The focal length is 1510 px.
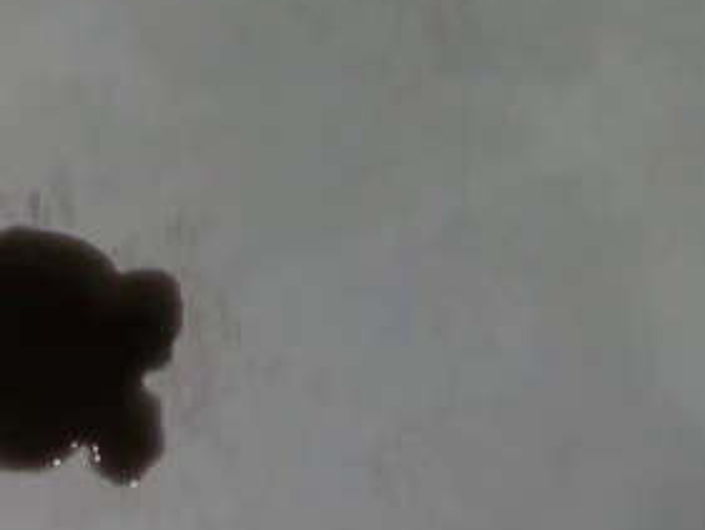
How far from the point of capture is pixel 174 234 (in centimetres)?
27.1

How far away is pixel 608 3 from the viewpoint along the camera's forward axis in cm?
26.6

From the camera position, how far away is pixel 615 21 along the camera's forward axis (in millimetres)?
265

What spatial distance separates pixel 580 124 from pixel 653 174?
0.016 metres

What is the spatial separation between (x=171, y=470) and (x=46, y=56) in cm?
7.9

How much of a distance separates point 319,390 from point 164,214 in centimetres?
4.2

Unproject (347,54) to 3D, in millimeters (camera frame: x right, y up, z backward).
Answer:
(-1, 38, -272)

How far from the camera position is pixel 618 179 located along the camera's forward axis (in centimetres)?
25.8

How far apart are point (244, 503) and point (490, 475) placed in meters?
0.041

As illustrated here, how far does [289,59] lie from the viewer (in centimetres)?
27.4

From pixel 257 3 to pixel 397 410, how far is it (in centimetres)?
7.9

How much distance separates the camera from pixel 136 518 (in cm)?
26.1

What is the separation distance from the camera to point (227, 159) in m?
0.272

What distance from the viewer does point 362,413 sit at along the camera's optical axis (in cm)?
25.8

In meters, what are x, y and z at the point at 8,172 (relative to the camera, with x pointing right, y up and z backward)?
(-0.060, 0.017, -0.280)

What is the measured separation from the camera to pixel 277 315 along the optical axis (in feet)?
0.867

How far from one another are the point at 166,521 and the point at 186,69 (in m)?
0.079

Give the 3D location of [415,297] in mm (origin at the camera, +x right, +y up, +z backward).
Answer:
(11, -6, -260)
